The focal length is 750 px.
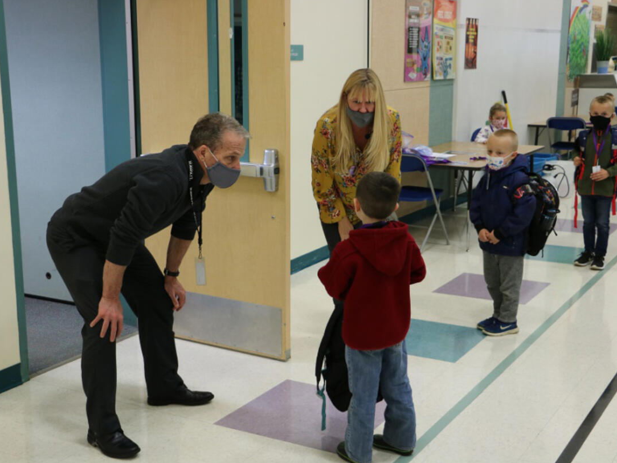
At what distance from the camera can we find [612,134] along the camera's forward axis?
584cm

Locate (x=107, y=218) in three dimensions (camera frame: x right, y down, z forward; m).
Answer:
(-0.82, -0.05, 3.03)

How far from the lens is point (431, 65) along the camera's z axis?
7599 millimetres

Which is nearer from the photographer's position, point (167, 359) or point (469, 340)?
point (167, 359)

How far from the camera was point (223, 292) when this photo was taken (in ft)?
13.8

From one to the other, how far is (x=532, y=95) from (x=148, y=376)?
8.59 m

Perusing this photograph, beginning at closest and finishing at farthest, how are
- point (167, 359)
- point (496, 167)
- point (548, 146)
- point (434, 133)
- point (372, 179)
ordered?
1. point (372, 179)
2. point (167, 359)
3. point (496, 167)
4. point (434, 133)
5. point (548, 146)

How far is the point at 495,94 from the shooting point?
9.25m

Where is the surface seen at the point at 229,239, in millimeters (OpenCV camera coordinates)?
(-433, 46, 4111)

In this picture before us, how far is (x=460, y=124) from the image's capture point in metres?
8.34

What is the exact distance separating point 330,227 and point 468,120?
5.17m

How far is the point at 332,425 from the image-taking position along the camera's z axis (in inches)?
132

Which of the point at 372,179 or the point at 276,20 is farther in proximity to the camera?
the point at 276,20

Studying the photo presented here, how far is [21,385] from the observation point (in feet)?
12.4

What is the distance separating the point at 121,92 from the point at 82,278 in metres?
1.77

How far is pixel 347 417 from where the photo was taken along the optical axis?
309cm

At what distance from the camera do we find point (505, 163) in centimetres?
429

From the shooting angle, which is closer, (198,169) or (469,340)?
(198,169)

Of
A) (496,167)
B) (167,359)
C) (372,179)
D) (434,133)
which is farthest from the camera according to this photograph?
(434,133)

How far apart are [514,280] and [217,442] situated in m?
2.14

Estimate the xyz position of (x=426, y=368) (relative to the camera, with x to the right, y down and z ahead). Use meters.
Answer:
(0.63, 0.73, 4.03)

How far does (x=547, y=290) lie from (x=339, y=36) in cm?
259

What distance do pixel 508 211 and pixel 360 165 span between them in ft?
3.68
